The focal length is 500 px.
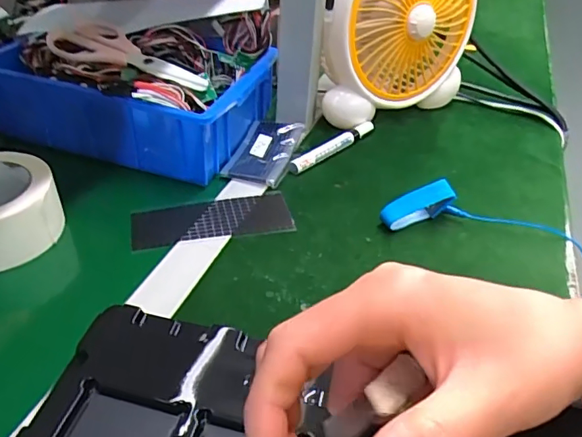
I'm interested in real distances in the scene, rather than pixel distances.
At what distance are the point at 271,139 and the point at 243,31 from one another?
13.5 centimetres

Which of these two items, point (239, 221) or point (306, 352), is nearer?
point (306, 352)

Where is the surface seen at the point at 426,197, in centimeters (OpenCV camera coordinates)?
(12.6, -1.9, 46.7)

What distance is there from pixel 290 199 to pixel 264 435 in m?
0.360

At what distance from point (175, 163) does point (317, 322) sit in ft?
1.250

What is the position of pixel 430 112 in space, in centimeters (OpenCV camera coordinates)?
(18.9, -14.4, 67.7)

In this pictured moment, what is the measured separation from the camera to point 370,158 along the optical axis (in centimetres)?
57.1

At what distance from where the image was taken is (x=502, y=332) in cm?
16.8

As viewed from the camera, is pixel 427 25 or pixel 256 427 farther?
pixel 427 25

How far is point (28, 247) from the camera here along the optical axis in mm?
430

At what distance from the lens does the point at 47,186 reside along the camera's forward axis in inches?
16.63

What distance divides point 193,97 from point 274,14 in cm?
18.6

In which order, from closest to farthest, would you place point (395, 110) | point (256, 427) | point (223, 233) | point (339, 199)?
point (256, 427), point (223, 233), point (339, 199), point (395, 110)

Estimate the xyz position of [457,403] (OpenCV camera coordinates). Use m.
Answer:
(0.051, 0.056, 0.152)

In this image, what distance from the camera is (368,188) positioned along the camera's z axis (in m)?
0.541

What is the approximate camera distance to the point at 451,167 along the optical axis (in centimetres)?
56.5

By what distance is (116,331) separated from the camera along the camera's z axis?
0.912 feet

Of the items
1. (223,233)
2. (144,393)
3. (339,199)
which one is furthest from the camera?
(339,199)

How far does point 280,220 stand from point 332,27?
22.0 centimetres

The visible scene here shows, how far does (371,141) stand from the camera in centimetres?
59.5

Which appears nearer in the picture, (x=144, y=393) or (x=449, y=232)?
(x=144, y=393)

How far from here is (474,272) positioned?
0.434 meters

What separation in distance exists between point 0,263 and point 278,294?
0.238 metres
